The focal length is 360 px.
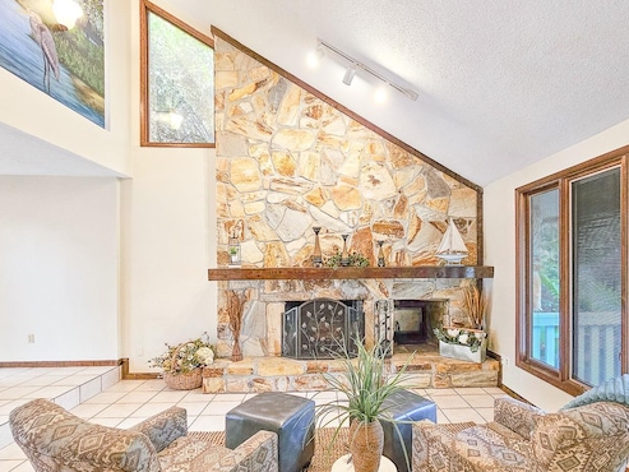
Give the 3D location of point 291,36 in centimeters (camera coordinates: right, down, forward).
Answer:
(-20, -189, 359)

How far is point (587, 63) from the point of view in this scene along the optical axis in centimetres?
196

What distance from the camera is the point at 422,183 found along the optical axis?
14.0ft

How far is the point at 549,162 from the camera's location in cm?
295

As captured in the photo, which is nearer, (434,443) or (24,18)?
(434,443)

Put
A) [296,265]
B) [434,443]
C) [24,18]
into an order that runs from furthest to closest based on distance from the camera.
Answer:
[296,265], [24,18], [434,443]

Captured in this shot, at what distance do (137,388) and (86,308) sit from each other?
112 cm

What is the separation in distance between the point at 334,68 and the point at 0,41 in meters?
2.56

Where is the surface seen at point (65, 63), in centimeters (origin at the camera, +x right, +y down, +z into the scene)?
(-222, -154, 355)

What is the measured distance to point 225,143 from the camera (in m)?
4.38

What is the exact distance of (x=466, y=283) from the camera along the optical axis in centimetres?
406

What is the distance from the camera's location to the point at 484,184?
410 centimetres

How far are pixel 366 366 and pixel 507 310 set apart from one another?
2.92 m

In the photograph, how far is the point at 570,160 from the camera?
268 centimetres

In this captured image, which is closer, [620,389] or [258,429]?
[620,389]

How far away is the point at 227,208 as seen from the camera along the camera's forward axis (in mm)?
4291

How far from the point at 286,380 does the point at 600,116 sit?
11.4 feet

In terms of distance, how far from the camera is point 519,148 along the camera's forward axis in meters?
3.06

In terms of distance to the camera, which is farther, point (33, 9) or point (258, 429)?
point (33, 9)

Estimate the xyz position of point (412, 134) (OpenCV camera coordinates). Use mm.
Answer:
(1094, -1099, 3922)

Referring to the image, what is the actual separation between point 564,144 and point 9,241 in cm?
572

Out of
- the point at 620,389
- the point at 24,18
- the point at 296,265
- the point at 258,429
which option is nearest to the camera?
the point at 620,389

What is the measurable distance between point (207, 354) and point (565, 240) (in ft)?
11.8
